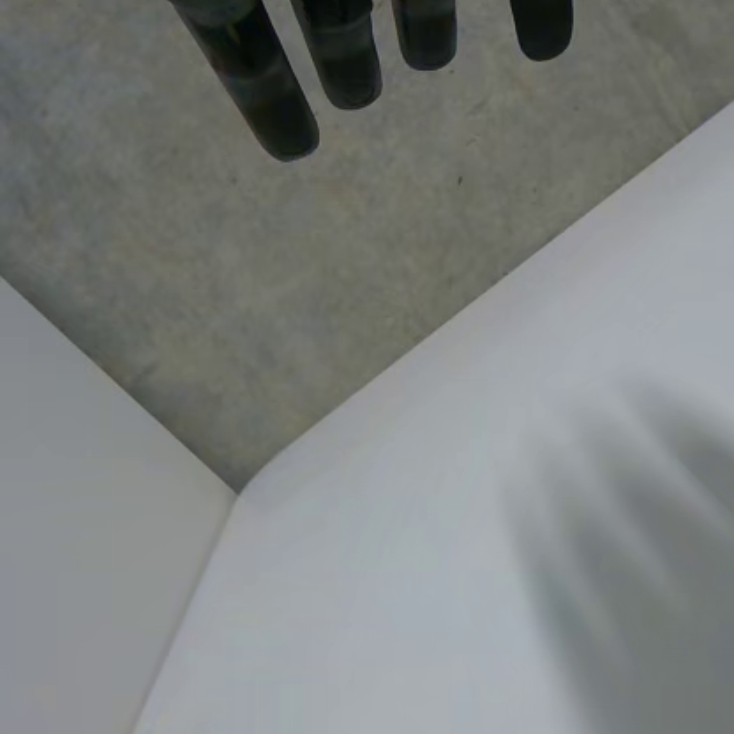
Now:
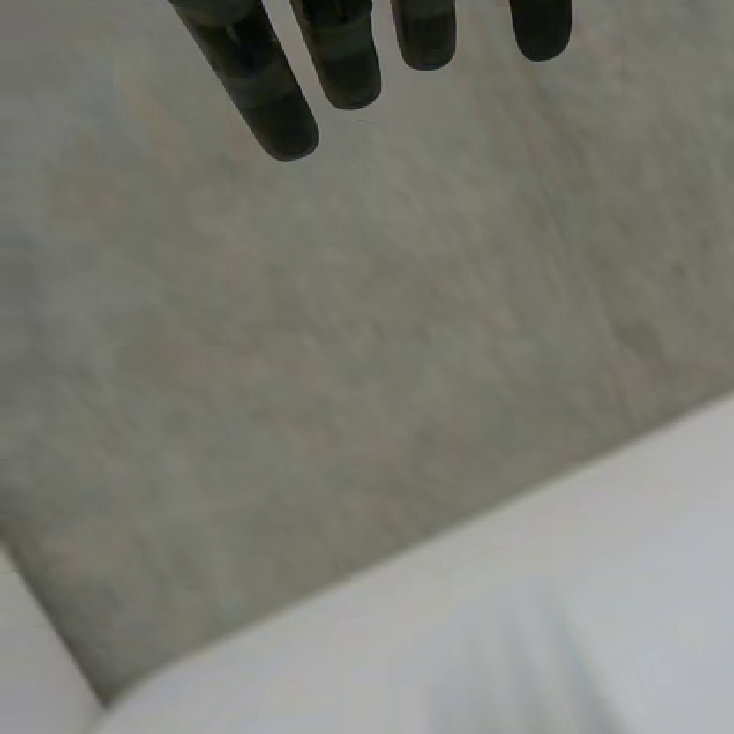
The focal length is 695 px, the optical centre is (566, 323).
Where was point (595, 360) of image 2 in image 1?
[618, 62]
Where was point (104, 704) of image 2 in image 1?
[237, 491]
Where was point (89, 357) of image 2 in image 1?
[108, 165]
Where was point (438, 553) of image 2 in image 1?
[505, 290]
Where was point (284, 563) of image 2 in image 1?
[361, 336]
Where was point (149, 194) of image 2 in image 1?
out of view
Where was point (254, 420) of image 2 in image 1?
[289, 197]
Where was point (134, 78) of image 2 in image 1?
out of view
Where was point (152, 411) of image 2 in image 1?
[187, 209]
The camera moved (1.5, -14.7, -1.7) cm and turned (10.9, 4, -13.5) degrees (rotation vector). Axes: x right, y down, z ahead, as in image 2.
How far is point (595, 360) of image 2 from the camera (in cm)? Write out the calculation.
Same point in image 1: (618, 62)
Lens distortion: small
Corrected for the turn = (618, 62) rotated by (-10.9, -4, 13.5) degrees = (610, 217)
Shift in y = 217 - 360 = -143 px
Pixels from centre = 217 - 323 = -106 px
Depth = (focal length · move down - pixels from centre · move ahead) / shift = (695 · (-14.7) - (-106) · (-1.7)) / (-143) = (-10216.5 - 180.2) / (-143) = -10396.7 / (-143) = 72.7 cm
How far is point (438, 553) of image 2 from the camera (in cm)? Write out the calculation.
Same point in image 1: (505, 290)
Lens distortion: small
Corrected for the turn = (505, 290) rotated by (-10.9, -4, 13.5) degrees = (449, 403)
Shift in y = 403 - 553 = -150 px
Pixels from centre = 403 - 323 = 80 px
Depth = (focal length · move down - pixels from centre · move ahead) / shift = (695 · (-14.7) - 80 · (-1.7)) / (-150) = (-10216.5 - (-136)) / (-150) = -10080.5 / (-150) = 67.2 cm
